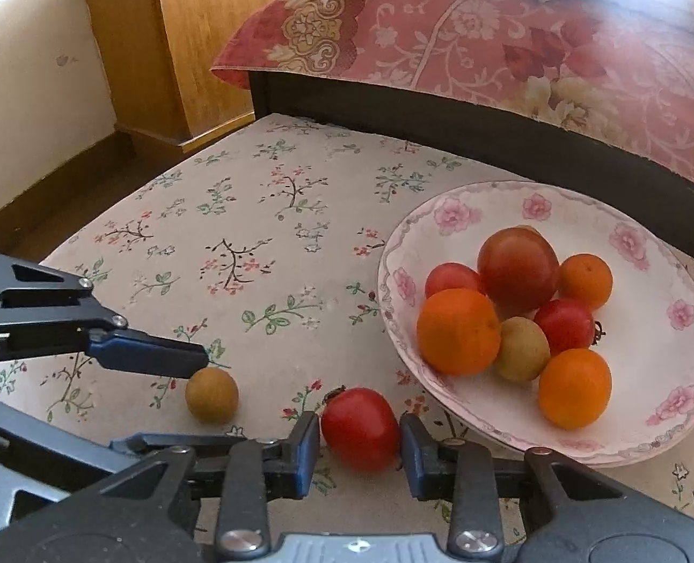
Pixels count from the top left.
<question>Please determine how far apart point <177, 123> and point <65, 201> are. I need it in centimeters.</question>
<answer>Around 50.8 cm</answer>
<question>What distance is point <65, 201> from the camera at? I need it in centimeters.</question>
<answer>Around 95.0 cm</answer>
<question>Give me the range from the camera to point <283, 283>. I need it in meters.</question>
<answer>Around 0.236 m</answer>
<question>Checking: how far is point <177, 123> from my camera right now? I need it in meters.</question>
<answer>Around 0.759 m</answer>
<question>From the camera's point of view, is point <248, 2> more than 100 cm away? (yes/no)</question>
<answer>No</answer>
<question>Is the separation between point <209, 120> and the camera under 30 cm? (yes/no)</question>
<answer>No</answer>
